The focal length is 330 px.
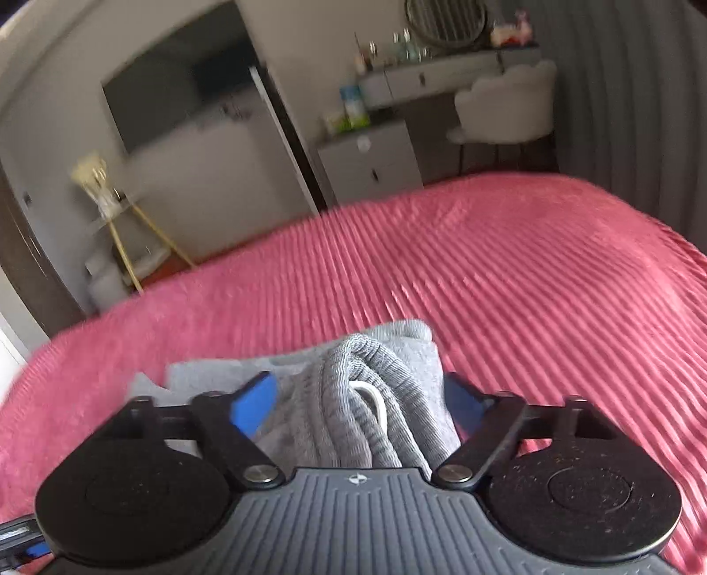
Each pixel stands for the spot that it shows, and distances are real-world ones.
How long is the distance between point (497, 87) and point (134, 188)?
82.77 inches

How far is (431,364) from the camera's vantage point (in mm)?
231

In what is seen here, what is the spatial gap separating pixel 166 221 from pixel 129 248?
1.240ft

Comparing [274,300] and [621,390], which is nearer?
[621,390]

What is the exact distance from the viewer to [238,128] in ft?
5.25

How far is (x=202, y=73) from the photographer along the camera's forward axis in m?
1.34

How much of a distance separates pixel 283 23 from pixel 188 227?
4.470 ft

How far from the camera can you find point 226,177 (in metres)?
1.76

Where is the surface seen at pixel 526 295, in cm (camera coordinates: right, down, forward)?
(16.7, -0.5, 29.6)

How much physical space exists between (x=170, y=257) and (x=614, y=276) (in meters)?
2.20

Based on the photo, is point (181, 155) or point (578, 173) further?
point (181, 155)

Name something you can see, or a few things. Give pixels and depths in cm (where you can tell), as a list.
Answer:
- round mirror (442, 17)
- dark curtain (640, 110)
- pale chair (504, 105): 99.3 cm
- gold-legged side table (110, 217): 150.3 cm
- grey dresser (376, 163): 135.6 cm

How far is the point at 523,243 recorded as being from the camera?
36.4 centimetres

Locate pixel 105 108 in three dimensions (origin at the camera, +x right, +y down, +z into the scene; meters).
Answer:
(-1.593, -1.216, 1.368)

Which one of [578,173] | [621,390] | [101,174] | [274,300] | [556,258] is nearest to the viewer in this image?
[621,390]

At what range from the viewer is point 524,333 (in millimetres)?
262

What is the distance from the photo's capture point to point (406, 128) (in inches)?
49.74

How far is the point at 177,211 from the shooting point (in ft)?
6.04
